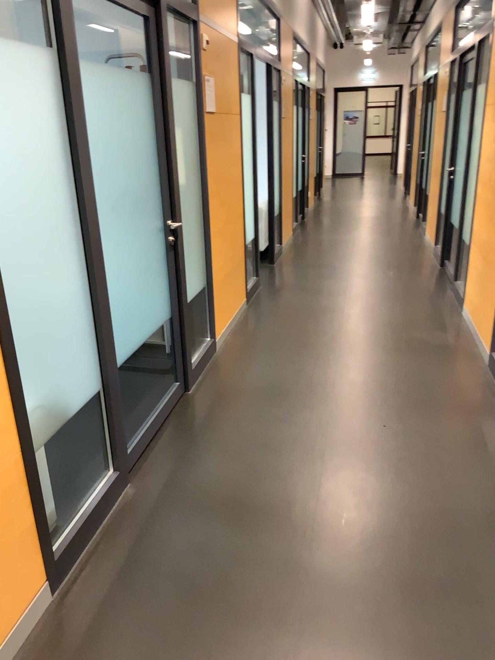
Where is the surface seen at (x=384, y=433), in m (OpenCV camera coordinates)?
(0.70, 0.56, 2.77)

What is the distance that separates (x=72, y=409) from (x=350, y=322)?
2754 millimetres

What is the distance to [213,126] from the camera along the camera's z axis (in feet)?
12.2

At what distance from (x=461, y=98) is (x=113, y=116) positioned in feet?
11.3

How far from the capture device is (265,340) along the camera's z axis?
13.2 ft

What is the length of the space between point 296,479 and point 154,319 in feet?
3.50

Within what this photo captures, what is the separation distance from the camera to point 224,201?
3.94m

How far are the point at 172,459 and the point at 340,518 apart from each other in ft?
2.81

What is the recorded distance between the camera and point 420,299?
15.7 ft

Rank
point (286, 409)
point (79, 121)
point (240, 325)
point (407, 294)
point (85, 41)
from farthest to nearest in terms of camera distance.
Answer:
point (407, 294) → point (240, 325) → point (85, 41) → point (286, 409) → point (79, 121)

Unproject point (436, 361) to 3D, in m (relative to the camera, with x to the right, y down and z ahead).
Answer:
(1.24, 0.25, 3.60)

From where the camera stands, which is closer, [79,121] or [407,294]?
[79,121]

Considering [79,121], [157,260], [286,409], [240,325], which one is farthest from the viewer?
[240,325]

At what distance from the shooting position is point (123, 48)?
3617 mm

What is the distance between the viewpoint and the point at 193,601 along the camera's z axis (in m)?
1.81

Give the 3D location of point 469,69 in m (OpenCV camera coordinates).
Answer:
(1.77, -2.01, 4.35)

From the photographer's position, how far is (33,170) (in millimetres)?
1700

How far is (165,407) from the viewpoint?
9.96 feet

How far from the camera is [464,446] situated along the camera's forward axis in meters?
2.63

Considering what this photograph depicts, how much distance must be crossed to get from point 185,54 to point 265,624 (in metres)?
2.97

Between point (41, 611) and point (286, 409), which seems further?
point (286, 409)

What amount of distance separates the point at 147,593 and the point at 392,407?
5.56ft

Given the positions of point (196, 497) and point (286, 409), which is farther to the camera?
point (286, 409)
